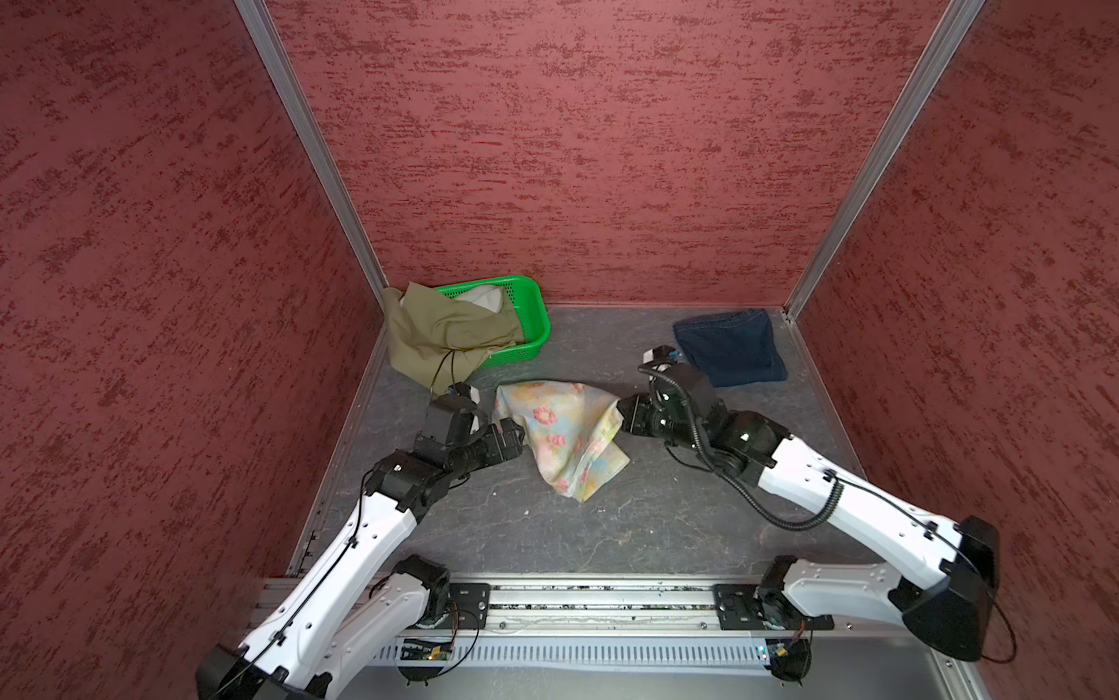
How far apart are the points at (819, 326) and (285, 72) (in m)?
1.347
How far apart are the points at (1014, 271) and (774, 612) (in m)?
0.645
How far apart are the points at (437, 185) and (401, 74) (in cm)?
23.1
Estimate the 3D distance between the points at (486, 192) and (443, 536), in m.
0.753
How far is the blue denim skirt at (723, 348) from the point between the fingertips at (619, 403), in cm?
49.8
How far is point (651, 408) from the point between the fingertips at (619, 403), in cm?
10.9
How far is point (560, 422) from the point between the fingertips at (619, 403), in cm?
18.9
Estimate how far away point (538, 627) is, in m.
0.737
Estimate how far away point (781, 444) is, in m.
0.507
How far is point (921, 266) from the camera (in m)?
0.824
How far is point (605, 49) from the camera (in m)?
0.766
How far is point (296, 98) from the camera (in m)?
0.814
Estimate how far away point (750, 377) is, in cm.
104.4
